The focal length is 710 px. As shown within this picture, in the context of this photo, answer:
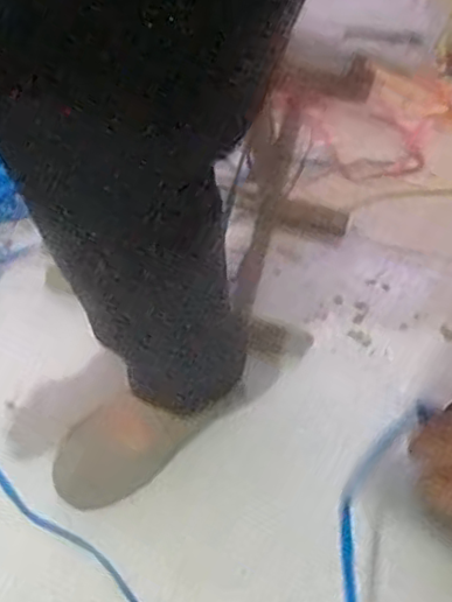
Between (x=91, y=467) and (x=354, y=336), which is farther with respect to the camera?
(x=354, y=336)

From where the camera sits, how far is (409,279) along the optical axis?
920mm

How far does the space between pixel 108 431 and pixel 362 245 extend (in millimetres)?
441

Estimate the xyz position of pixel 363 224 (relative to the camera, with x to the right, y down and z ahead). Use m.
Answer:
(0.177, -0.096, 0.980)

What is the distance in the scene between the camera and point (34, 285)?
0.83 m

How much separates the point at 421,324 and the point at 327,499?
0.27 metres

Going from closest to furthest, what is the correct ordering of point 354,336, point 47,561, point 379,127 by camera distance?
point 47,561, point 354,336, point 379,127

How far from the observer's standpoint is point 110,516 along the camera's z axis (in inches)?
25.53

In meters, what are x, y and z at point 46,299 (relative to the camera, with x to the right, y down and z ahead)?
(-0.208, -0.002, 0.812)

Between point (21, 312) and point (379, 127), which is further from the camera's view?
point (379, 127)

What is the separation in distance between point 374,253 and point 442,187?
185 millimetres

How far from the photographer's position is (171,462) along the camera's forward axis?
2.312 ft

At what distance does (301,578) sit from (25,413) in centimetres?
31.8

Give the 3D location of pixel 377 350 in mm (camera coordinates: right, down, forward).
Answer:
(169, 59, 828)

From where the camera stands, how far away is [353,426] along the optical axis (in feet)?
2.48

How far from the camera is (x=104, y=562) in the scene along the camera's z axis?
616 mm

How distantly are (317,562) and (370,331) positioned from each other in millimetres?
301

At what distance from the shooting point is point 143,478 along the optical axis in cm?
66.8

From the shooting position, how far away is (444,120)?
116.9 centimetres

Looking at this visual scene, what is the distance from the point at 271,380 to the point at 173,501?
0.593ft

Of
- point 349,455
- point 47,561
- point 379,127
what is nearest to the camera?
point 47,561

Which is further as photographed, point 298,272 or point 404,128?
point 404,128

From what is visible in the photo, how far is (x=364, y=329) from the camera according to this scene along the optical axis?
84.9cm
